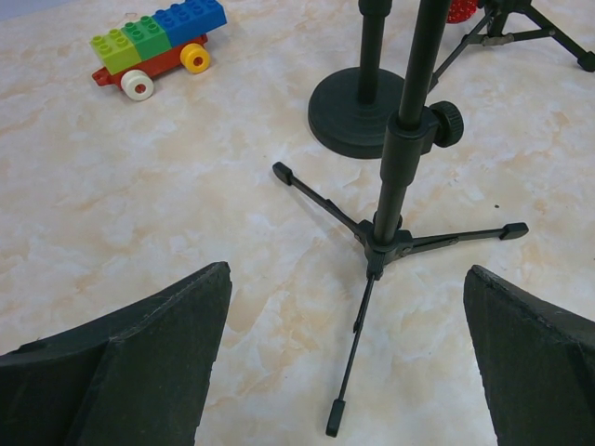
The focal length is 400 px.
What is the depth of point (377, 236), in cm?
26.6
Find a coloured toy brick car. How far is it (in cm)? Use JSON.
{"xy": [157, 44], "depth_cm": 38.8}
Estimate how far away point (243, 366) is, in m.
0.28
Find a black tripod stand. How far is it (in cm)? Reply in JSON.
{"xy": [422, 125], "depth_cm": 17.9}
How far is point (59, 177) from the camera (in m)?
0.35
